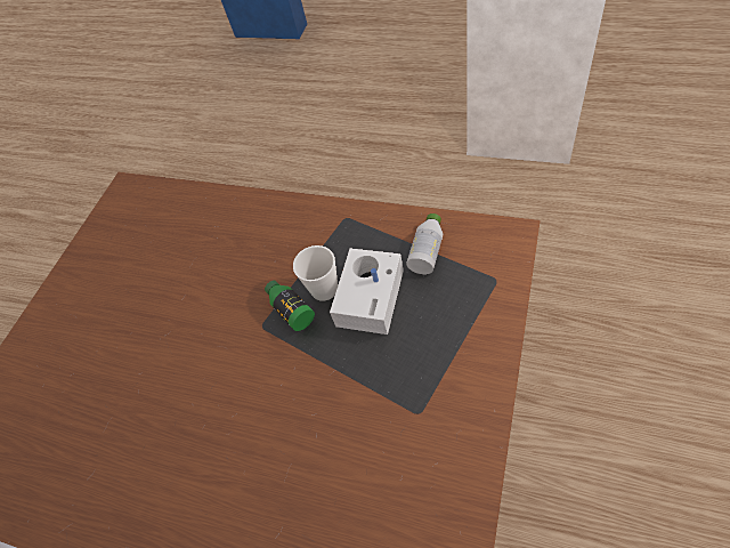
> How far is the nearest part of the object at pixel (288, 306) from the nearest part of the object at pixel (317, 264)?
Around 2.1 centimeters
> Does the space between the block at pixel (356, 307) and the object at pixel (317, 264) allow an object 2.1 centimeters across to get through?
Nope
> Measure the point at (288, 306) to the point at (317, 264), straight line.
Around 11.0 centimeters
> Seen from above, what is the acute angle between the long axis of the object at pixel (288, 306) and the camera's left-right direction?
Around 49°
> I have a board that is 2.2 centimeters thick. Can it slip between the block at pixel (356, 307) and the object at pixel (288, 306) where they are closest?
Yep
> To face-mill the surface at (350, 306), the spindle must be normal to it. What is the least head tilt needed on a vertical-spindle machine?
Around 0°
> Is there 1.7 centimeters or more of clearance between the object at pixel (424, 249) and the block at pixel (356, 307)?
Nope
